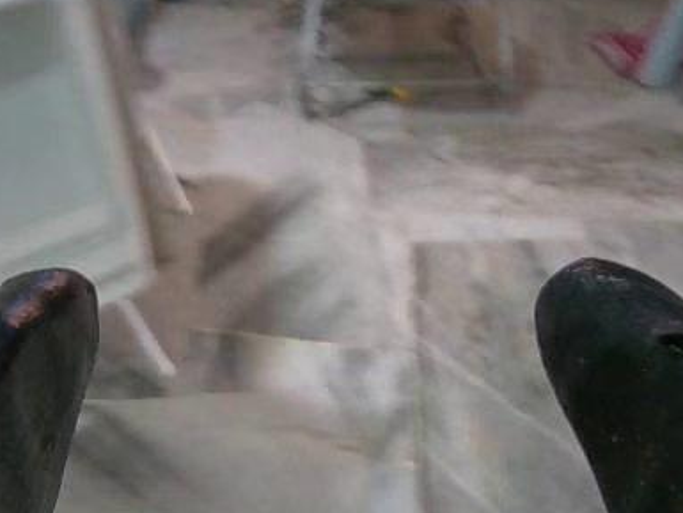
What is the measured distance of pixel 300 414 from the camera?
3.303ft

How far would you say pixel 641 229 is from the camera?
1324 millimetres

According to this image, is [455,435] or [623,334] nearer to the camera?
[623,334]

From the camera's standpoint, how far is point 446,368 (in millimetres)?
1076

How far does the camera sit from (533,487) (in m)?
0.941

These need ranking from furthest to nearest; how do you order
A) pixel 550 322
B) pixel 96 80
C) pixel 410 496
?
pixel 410 496 → pixel 96 80 → pixel 550 322

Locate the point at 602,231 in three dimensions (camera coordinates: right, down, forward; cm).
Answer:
(45.8, -4.3, 131.8)

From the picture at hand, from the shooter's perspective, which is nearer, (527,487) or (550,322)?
(550,322)

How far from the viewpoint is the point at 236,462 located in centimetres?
94.4

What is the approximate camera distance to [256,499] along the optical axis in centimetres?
90.8

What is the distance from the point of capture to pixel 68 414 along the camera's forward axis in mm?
86

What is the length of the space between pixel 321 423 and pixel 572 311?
932mm

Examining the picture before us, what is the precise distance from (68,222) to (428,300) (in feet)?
2.091

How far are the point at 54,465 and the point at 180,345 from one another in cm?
104.6

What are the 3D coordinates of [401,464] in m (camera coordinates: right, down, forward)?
(0.078, 0.275, 0.955)

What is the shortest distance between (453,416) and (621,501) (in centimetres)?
95.9

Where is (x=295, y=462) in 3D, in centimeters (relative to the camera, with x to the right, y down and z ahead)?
(-6.3, 27.5, 94.9)

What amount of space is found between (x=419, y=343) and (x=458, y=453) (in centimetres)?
19.4

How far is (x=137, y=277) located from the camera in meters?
0.765

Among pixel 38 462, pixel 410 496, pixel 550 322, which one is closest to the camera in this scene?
pixel 38 462

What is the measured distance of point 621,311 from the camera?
85 millimetres

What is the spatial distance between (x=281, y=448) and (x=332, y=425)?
0.080 meters

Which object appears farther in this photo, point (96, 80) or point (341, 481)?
point (341, 481)
